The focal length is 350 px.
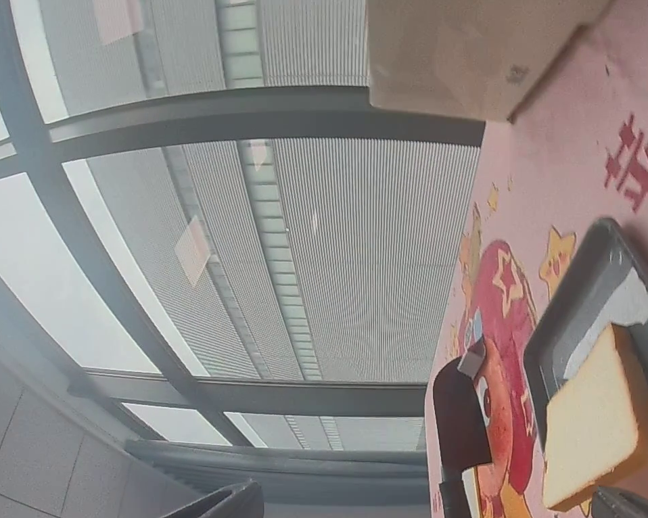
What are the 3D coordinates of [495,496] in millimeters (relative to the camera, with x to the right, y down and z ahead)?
(183, 272, 309)

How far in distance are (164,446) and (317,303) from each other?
202.5 cm

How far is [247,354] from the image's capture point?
5.565 feet

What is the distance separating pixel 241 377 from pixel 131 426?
1.434 m

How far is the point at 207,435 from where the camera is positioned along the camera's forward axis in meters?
2.525

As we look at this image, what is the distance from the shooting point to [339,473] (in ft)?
6.977

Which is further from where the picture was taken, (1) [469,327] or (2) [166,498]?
(2) [166,498]

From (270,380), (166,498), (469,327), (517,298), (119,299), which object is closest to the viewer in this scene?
(517,298)

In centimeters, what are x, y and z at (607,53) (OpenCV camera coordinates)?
(16.5, -14.2, 16.2)

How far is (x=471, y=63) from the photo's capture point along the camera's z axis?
25.9cm

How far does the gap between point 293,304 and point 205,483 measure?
2625 mm

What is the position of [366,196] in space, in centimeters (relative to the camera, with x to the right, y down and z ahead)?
(11.8, -18.0, 101.7)

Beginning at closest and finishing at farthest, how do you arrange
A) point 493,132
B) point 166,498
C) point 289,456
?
point 493,132
point 289,456
point 166,498

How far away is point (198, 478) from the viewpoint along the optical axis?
2.781 meters

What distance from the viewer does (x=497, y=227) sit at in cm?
38.2

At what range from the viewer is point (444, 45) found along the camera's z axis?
24.7 centimetres

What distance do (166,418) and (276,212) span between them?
2.030 meters

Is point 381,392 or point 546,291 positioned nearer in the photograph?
point 546,291

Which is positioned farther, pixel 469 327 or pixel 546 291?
pixel 469 327

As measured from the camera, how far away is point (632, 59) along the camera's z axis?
0.453 feet

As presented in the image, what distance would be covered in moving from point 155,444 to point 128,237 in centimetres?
198.9

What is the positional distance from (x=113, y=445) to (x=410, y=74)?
307.0cm

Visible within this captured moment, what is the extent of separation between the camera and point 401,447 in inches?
89.50
